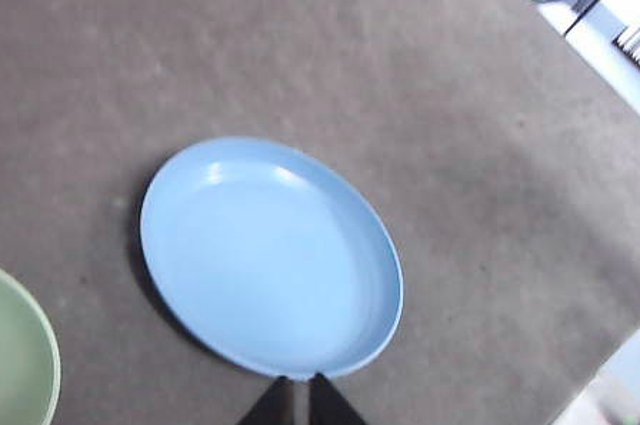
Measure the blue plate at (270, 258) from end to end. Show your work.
Physical size ≈ 19.7 cm
Edge pixels: (153, 181), (389, 337)
Apparent size = √((389 - 153)² + (337 - 181)²) = 283 px
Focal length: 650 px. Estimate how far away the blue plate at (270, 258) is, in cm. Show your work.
Distance = focal length × physical size / apparent size = 650 × 19.7 / 283 = 45.2 cm
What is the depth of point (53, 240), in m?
0.41
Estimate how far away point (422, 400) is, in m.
0.47
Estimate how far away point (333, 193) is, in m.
0.53
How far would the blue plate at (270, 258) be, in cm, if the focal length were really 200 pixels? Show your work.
Distance = focal length × physical size / apparent size = 200 × 19.7 / 283 = 13.9 cm
